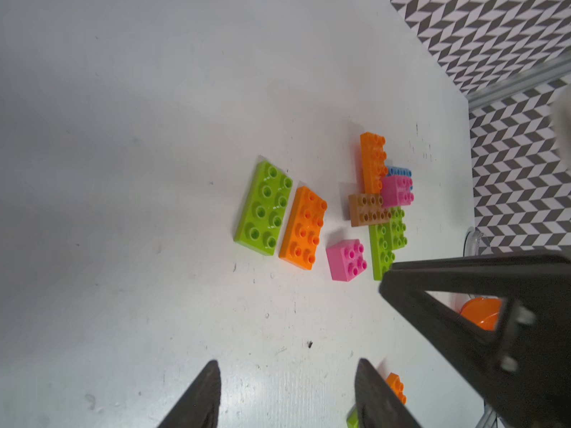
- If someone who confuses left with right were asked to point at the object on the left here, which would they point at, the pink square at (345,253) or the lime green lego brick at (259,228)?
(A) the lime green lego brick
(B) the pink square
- (B)
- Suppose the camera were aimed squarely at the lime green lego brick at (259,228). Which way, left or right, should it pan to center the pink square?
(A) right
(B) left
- (A)
